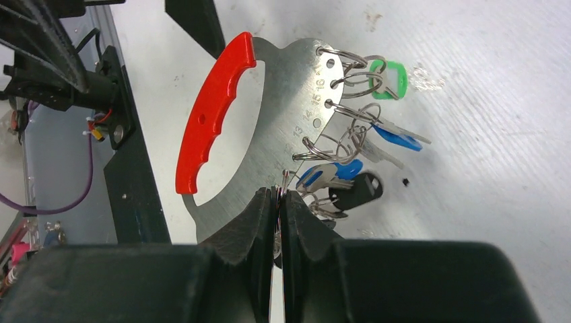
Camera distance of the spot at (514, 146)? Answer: around 186 mm
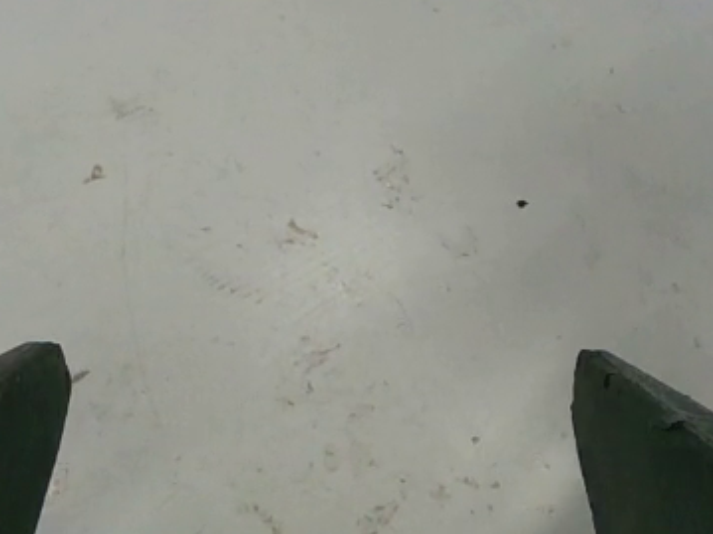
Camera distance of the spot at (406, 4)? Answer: around 500 mm
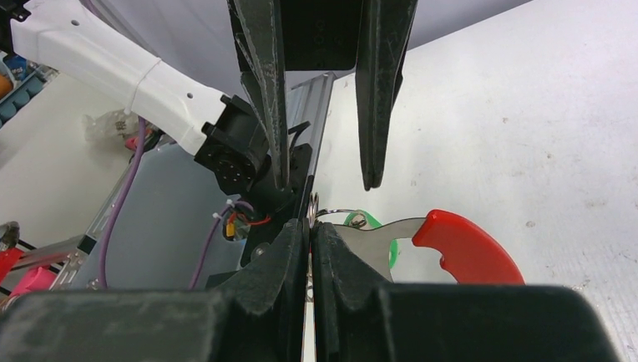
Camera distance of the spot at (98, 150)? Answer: around 2580 mm
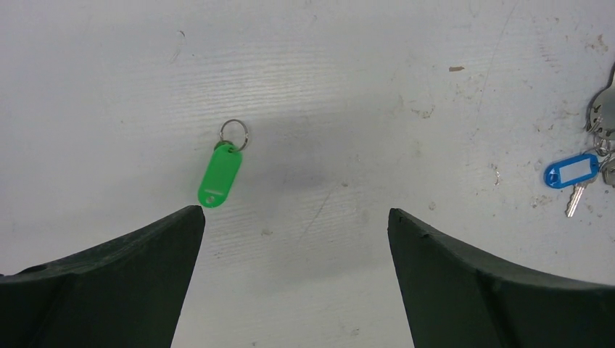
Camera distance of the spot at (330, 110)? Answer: around 235 mm
